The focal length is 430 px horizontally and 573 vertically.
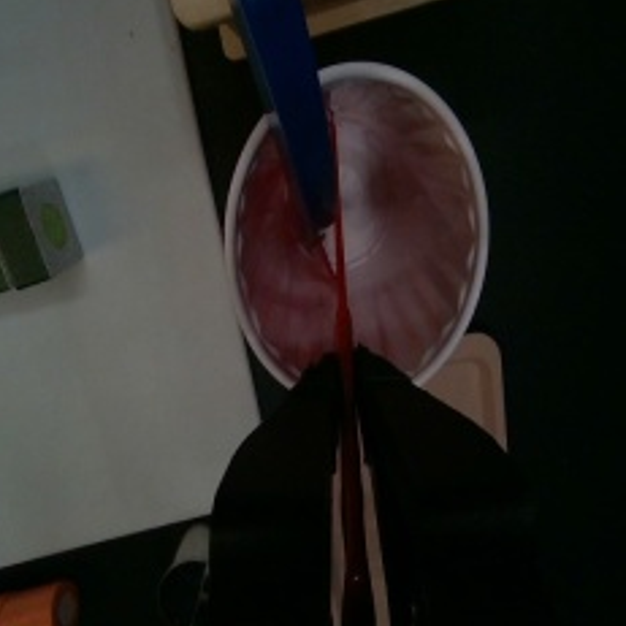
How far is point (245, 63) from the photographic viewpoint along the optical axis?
252 mm

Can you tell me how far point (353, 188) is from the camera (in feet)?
0.837

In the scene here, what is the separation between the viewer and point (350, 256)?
0.263 metres

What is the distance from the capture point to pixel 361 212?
0.257 meters

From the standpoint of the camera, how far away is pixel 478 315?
11.81 inches

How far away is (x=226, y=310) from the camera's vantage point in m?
0.290

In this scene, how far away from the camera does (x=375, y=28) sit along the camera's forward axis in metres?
0.249
